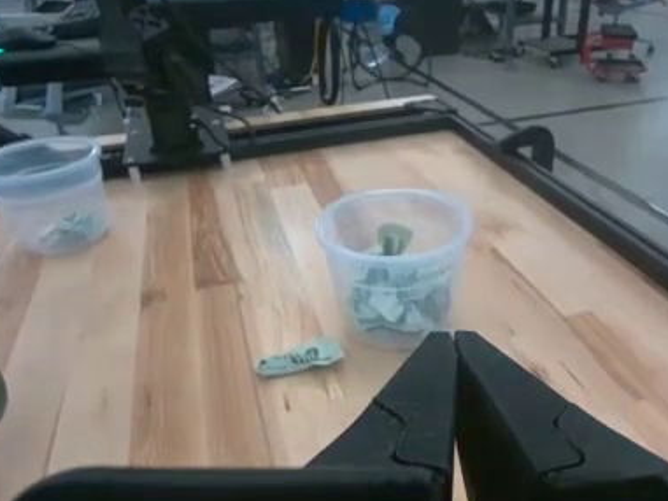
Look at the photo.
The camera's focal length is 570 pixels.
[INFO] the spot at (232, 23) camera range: 47.4 in
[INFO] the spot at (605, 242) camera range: 19.5 in
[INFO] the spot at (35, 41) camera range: 44.0 in
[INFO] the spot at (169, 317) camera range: 18.1 in
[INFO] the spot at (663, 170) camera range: 103.6 in
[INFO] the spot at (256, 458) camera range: 13.2 in
